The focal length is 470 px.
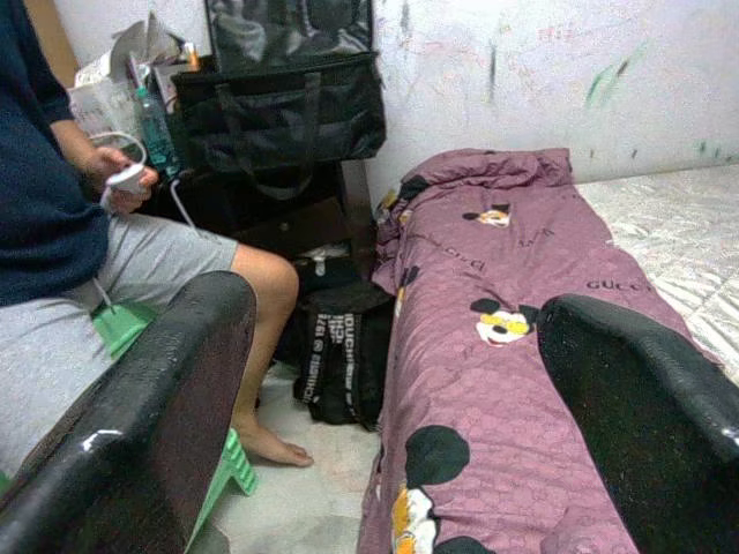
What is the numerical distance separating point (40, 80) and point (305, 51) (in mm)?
605

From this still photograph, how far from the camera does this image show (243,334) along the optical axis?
0.095 meters

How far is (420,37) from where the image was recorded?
1.175m

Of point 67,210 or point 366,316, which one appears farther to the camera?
point 366,316

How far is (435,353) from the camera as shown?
0.721 metres

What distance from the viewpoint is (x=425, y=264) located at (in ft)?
3.143

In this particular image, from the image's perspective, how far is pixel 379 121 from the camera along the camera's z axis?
3.321ft

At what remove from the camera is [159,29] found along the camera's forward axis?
1.118 meters

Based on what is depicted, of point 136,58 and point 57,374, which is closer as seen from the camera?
point 57,374

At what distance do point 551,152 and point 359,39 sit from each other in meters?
0.559

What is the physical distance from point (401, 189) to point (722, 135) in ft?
2.731

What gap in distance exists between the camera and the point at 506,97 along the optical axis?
121.8cm

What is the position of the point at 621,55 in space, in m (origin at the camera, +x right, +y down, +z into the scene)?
(0.617, -0.546, 1.147)

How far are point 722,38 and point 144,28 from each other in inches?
52.83

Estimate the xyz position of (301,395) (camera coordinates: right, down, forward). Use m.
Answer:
(-0.166, 0.283, 1.131)

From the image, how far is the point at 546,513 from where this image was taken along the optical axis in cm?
46.2

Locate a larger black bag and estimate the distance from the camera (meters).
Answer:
(283, 110), 0.921 meters

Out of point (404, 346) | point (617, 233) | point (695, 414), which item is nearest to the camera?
point (695, 414)
